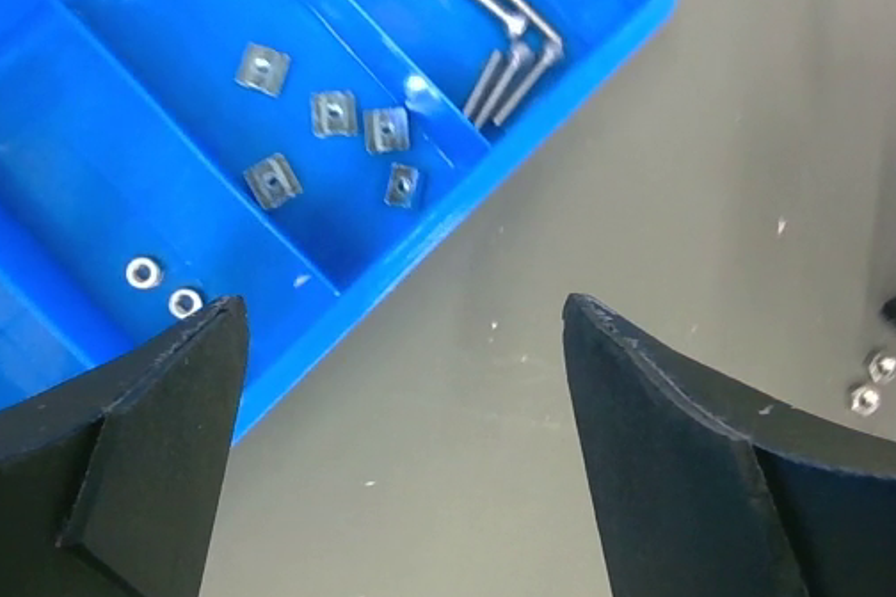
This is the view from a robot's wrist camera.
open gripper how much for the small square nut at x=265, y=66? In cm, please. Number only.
2.0
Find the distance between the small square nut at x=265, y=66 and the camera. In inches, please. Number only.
12.5
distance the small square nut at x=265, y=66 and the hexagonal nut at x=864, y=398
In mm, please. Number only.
336
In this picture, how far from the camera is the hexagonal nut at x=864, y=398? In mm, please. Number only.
344
